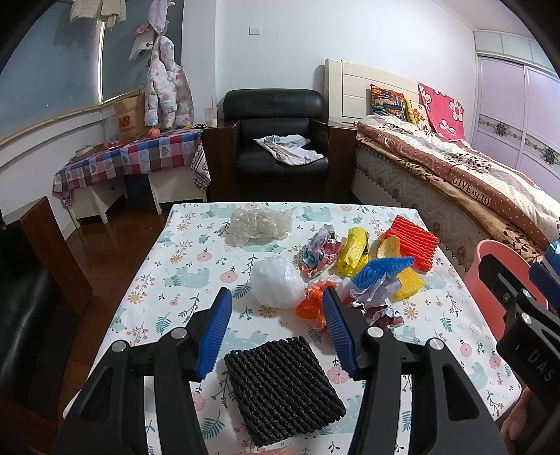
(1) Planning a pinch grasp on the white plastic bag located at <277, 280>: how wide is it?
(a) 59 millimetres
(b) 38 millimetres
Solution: (a) 59 millimetres
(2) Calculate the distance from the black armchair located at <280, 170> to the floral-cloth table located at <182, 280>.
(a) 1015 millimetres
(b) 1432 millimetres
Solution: (a) 1015 millimetres
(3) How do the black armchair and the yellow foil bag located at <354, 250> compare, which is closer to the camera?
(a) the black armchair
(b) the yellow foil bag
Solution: (b) the yellow foil bag
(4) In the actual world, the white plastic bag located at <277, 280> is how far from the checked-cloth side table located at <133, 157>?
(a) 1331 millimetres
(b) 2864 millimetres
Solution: (a) 1331 millimetres
